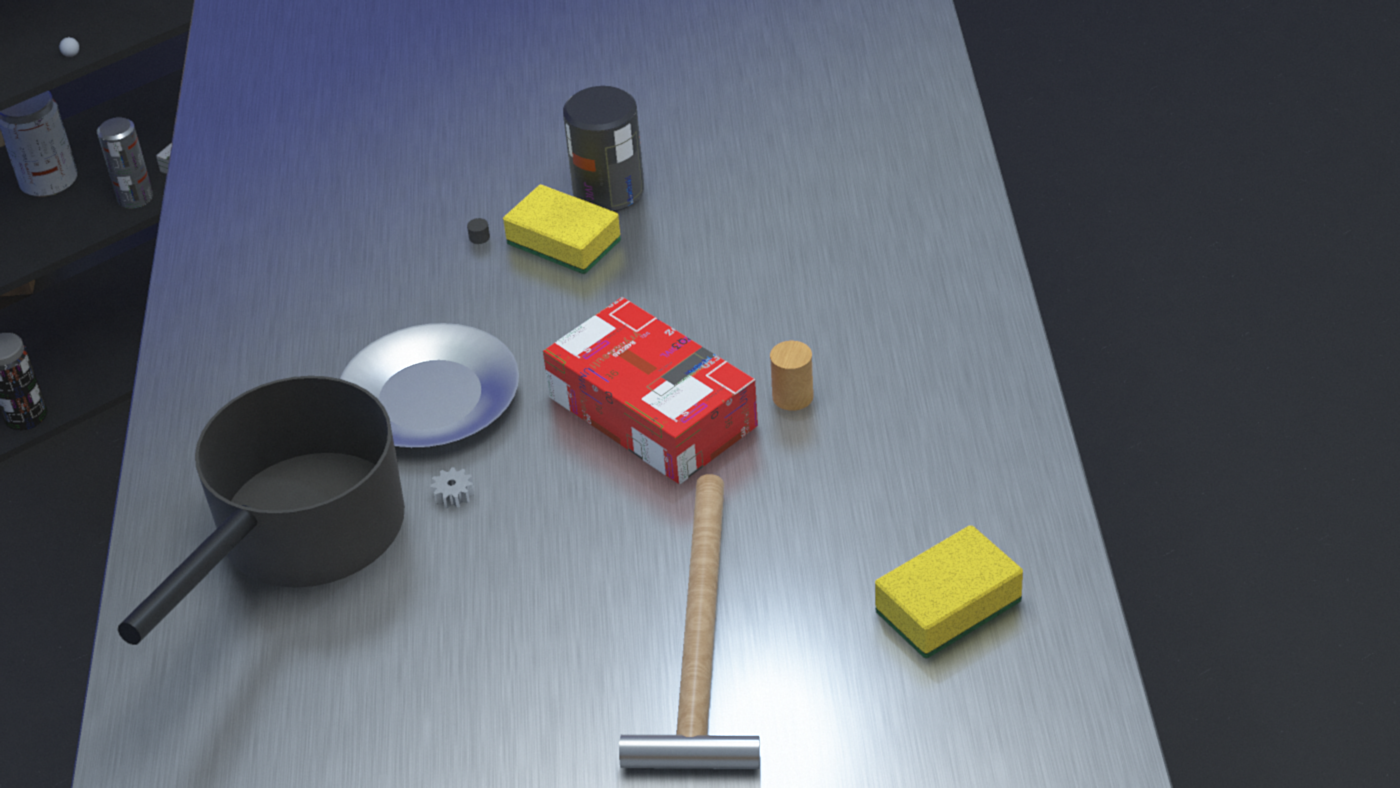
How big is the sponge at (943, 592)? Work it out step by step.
Real size ≈ 11.3 cm
Edges: (891, 625), (1006, 555)
Size in the image = √((1006 - 891)² + (625 - 555)²) = 135 px
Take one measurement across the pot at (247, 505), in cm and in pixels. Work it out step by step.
Real size ≈ 16.5 cm
Edges: (217, 411), (273, 584)
Size in the image = √((273 - 217)² + (584 - 411)²) = 182 px
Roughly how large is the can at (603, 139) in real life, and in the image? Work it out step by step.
Real size ≈ 12.6 cm
Edges: (597, 86), (611, 210)
Size in the image = √((611 - 597)² + (210 - 86)²) = 125 px
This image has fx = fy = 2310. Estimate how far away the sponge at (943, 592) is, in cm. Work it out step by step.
Distance from the camera = focal length × real size / size in the image = 2310 × 11.3 / 135 = 193.4 cm
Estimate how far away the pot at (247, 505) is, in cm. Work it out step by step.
Distance from the camera = focal length × real size / size in the image = 2310 × 16.5 / 182 = 209.4 cm
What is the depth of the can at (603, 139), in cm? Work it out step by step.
Distance from the camera = focal length × real size / size in the image = 2310 × 12.6 / 125 = 232.8 cm
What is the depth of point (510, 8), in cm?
263.9
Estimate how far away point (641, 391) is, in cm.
206.8
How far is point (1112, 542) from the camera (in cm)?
322.8
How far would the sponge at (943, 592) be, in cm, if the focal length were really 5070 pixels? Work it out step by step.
Distance from the camera = focal length × real size / size in the image = 5070 × 11.3 / 135 = 424.4 cm
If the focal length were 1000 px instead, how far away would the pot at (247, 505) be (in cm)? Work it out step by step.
Distance from the camera = focal length × real size / size in the image = 1000 × 16.5 / 182 = 90.7 cm
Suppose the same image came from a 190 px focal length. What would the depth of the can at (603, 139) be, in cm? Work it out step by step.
Distance from the camera = focal length × real size / size in the image = 190 × 12.6 / 125 = 19.2 cm
